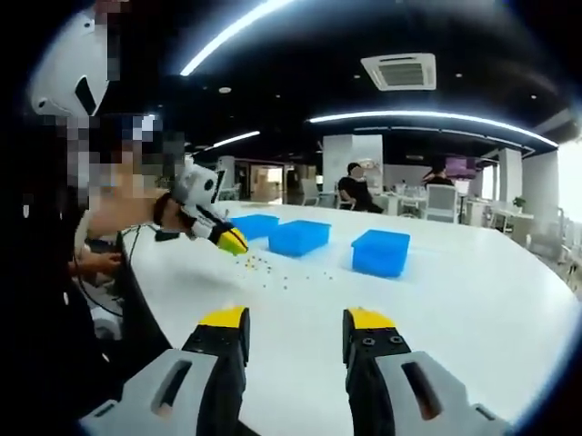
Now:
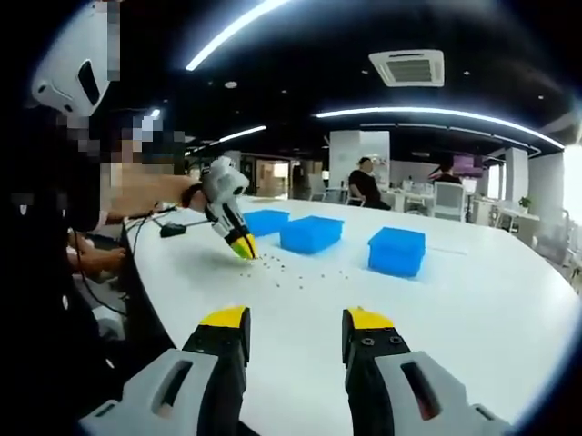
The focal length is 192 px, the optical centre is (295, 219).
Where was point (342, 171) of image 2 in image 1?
[335, 175]
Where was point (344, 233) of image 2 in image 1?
[331, 236]
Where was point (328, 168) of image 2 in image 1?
[322, 173]
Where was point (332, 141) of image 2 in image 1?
[325, 145]
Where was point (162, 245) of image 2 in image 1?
[157, 249]
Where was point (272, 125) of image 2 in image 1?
[266, 130]
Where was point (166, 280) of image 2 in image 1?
[160, 281]
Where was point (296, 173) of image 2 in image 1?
[290, 178]
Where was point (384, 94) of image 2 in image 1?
[376, 98]
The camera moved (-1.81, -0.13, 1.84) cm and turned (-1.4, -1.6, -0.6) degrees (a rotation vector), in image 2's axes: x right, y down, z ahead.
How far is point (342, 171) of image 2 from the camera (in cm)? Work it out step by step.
Same point in image 1: (335, 175)
Lens distortion: small
Without the rotation = (335, 175) rotated by (1.4, 1.6, 0.6) degrees = (341, 170)
Shift in x = 341 - 342 = -1 px, too small to triangulate
Depth ≈ 488.8 cm
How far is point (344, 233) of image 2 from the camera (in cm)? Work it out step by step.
Same point in image 1: (331, 236)
Lens distortion: small
Without the rotation = (331, 236) rotated by (1.4, 1.6, 0.6) degrees = (336, 232)
Shift in x = 336 - 344 = -8 px, too small to triangulate
Depth ≈ 60.5 cm
